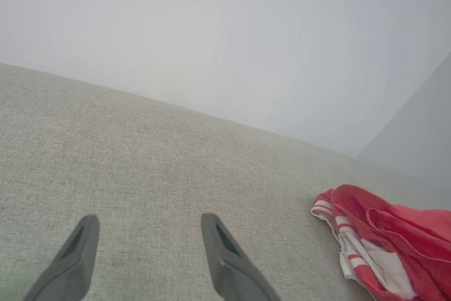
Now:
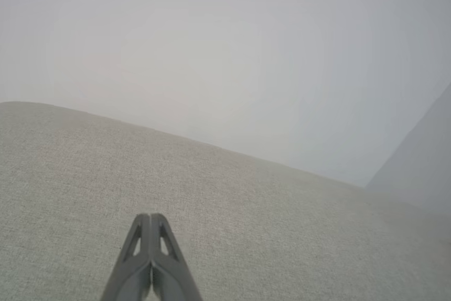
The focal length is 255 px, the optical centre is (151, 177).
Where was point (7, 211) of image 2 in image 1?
out of view
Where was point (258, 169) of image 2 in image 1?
[259, 143]
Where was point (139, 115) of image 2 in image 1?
[111, 75]
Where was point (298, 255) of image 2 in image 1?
[320, 265]
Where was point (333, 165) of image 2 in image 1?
[328, 131]
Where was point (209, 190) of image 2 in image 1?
[199, 175]
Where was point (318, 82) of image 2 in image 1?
[322, 34]
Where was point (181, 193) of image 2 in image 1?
[162, 182]
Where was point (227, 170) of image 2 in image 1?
[221, 145]
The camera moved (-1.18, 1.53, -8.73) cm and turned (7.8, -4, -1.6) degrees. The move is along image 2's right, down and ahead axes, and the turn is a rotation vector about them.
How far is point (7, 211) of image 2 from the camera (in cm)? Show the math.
Same point in image 1: out of view, so can't triangulate
Depth ≈ 23.4 cm
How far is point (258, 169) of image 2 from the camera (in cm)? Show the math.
Same point in image 1: (259, 143)
Lens distortion: small
With the camera's turn undone = (259, 143) rotated by (-7.8, 4, 1.6) degrees = (280, 181)
Disparity in x = 280 − 258 = 22 px
Pixels from centre = 280 − 151 = 129 px
Depth = (focal length × move right − pixels from centre × move ahead) / disparity = (255 × (-1.18) − 129 × (-8.73)) / 22 = (-300.9 − (-1126.17)) / 22 = 825.27 / 22 = 37.5 cm
